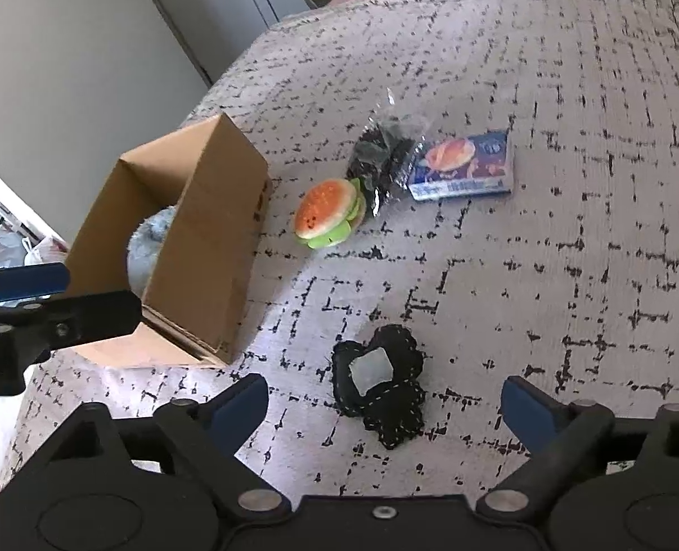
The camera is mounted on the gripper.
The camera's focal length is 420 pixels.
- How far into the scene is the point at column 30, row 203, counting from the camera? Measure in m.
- 1.099 m
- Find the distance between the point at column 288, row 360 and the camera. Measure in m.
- 0.279 m
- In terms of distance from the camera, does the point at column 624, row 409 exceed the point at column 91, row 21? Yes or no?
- No
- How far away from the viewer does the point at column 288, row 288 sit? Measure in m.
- 0.317 m
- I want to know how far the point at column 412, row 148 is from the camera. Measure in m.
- 0.284 m
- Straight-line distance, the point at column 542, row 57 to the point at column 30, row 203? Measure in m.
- 1.443 m
